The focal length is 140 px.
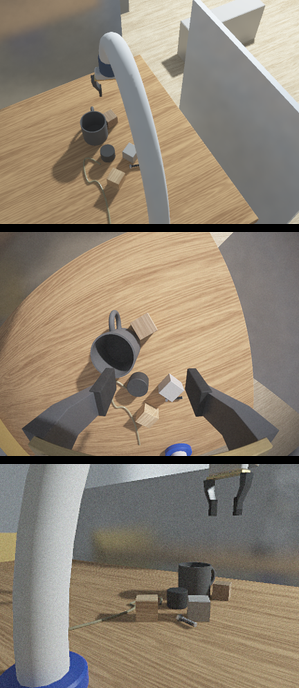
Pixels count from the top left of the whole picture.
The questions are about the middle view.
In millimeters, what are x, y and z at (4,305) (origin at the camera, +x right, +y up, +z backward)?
(-761, 200, -430)

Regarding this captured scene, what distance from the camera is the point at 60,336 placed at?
301 mm

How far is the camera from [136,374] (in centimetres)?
29.3

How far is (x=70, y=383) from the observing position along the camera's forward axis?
0.328 m

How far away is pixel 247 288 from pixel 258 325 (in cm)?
17.1

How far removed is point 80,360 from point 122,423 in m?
0.210

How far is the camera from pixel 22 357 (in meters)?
0.322

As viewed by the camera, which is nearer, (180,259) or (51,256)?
(180,259)

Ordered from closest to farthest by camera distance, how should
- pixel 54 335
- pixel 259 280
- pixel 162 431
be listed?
1. pixel 54 335
2. pixel 162 431
3. pixel 259 280

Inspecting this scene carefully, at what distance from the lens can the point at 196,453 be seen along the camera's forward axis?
372 mm

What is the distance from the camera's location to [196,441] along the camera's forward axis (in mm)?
356

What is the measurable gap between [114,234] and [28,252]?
340 mm

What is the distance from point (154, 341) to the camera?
295 millimetres

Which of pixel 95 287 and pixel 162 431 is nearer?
pixel 95 287

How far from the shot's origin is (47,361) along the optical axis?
0.319 m

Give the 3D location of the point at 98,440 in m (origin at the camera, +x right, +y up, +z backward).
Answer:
(-0.171, -0.325, -0.371)

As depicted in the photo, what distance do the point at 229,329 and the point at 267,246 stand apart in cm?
33.4

